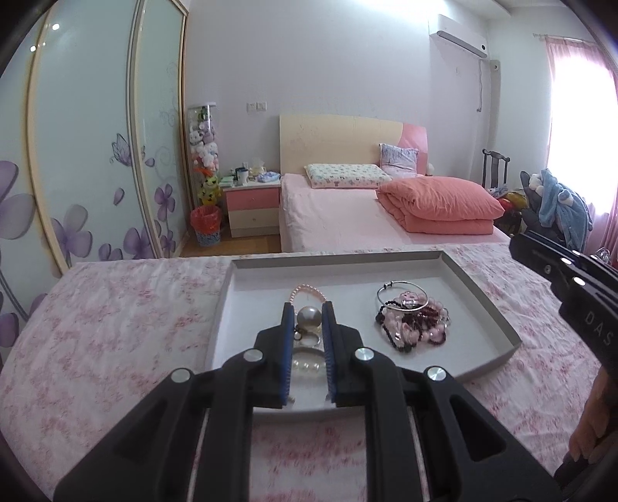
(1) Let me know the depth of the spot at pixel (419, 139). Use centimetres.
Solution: 202.2 cm or so.
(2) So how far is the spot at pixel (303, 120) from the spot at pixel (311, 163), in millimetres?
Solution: Roughly 403 mm.
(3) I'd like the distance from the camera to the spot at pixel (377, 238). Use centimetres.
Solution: Roughly 110.1 cm.
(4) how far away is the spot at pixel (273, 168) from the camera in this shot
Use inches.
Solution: Approximately 81.9 in.
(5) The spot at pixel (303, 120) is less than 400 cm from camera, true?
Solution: yes
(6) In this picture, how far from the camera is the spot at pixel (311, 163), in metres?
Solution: Maybe 2.023 m.
